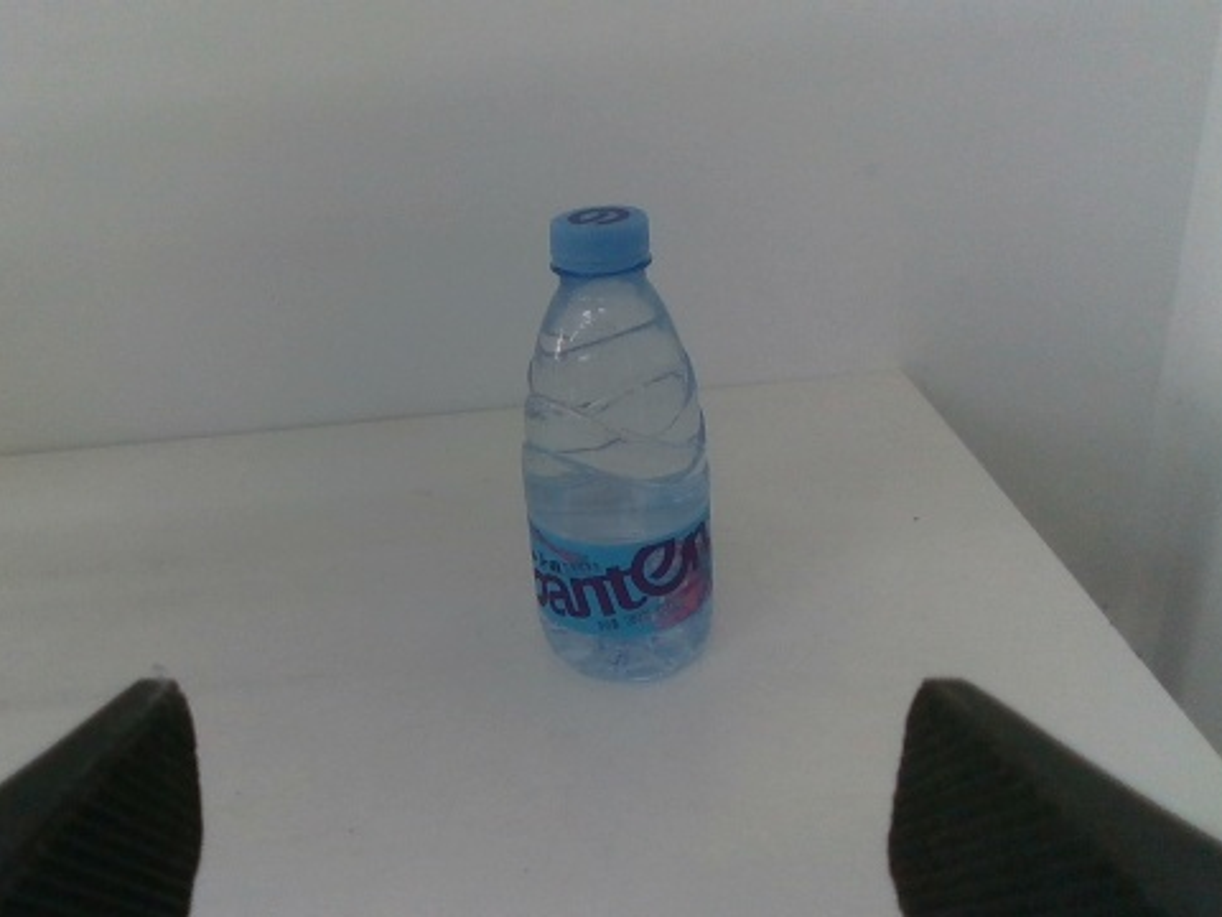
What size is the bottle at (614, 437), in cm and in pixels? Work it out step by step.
Real size ≈ 16.2 cm
Endpoints: (607, 207), (622, 678)
Apparent size = √((622 − 607)² + (678 − 207)²) = 471 px
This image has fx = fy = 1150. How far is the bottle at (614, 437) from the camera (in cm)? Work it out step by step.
Depth = focal length × real size / apparent size = 1150 × 16.2 / 471 = 39.6 cm
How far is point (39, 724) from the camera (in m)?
0.428
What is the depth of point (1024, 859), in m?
0.093
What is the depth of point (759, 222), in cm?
59.9
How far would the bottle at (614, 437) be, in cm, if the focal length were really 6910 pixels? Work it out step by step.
Depth = focal length × real size / apparent size = 6910 × 16.2 / 471 = 237.7 cm
